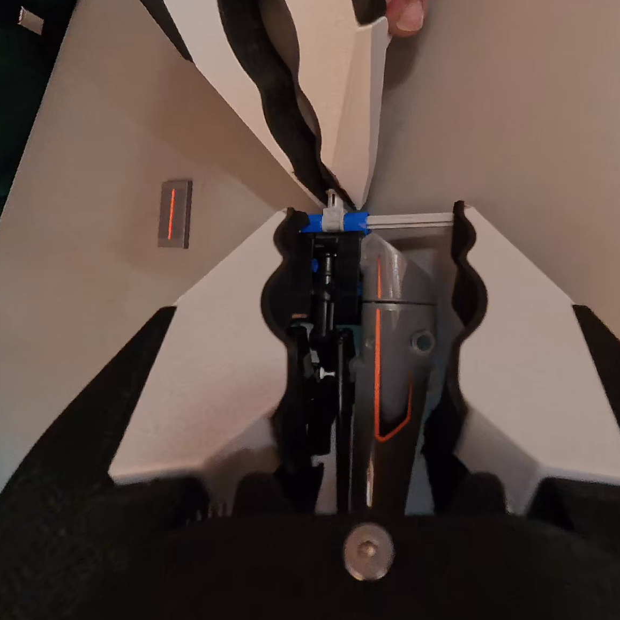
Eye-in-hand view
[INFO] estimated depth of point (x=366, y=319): 0.129 m
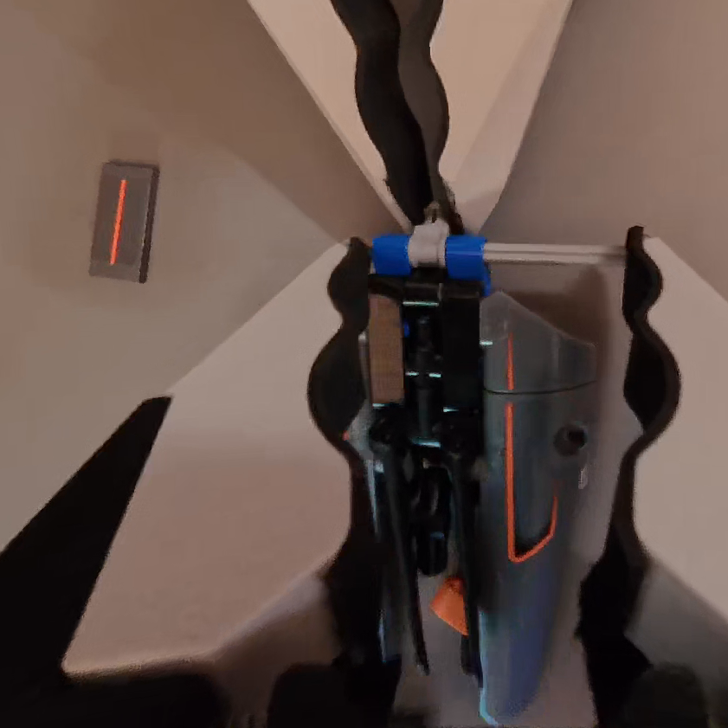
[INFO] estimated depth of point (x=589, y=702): 0.171 m
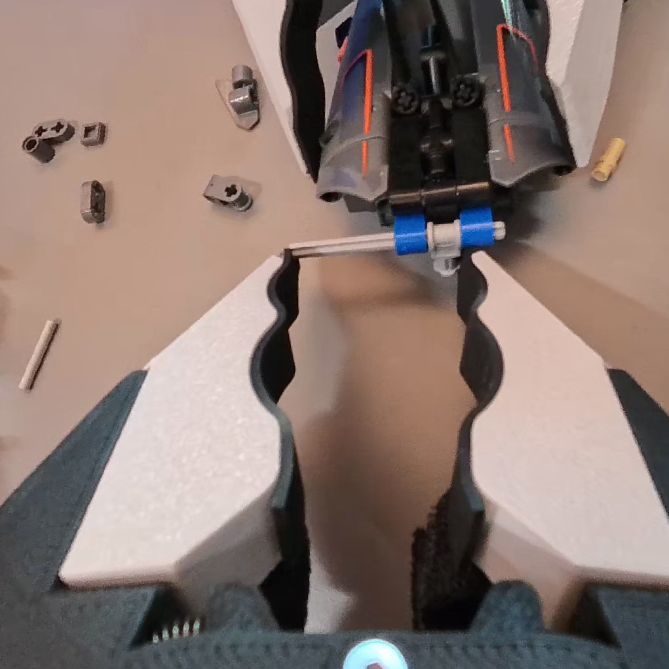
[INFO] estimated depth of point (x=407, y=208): 0.128 m
